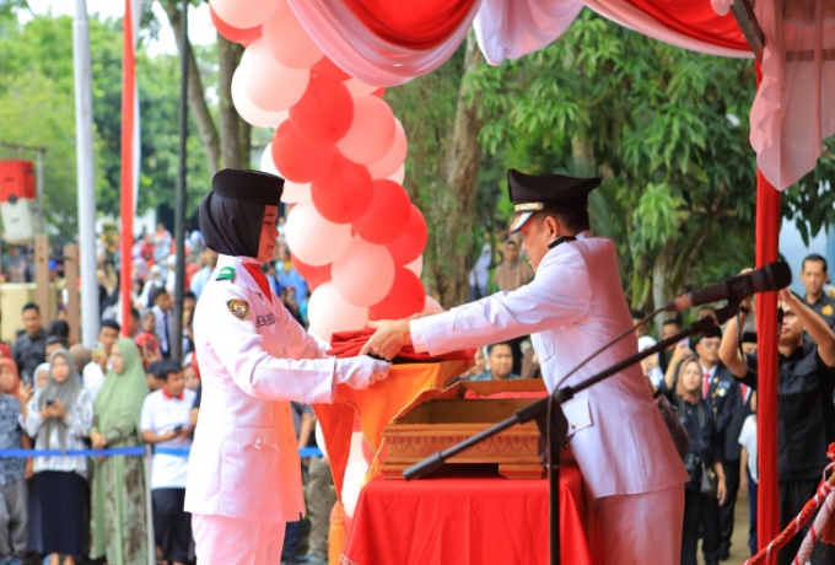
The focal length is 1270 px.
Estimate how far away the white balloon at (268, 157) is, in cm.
661.5
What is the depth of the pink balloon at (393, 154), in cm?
684.8
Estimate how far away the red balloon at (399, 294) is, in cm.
678.5
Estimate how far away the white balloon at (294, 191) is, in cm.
663.7
